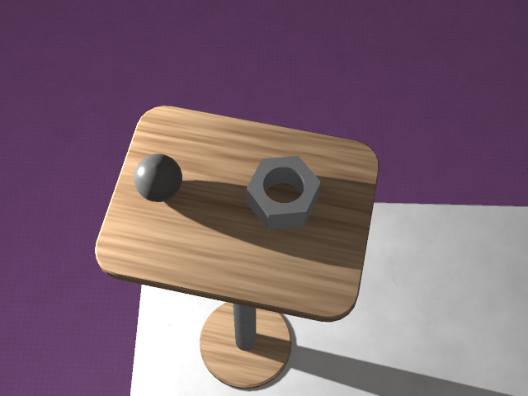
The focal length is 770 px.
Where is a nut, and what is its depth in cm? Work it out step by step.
Pixel: (286, 175)
Edge pixels: (247, 195), (318, 189)
Size in pixels = sqrt((318 - 247)**2 + (195 - 189)**2) = 71 px
True size ~ 4.3 cm
Depth = focal length * true size / size in pixels = 770 * 4.3 / 71 = 46.6 cm
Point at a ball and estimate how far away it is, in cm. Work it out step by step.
Pixel: (157, 177)
Edge pixels: (157, 153), (157, 201)
Size in pixels = 201 - 153 = 48 px
True size ~ 2.9 cm
Depth = focal length * true size / size in pixels = 770 * 2.9 / 48 = 46.5 cm
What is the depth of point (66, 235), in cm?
162.8
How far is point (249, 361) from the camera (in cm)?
71.3
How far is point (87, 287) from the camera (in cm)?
157.3
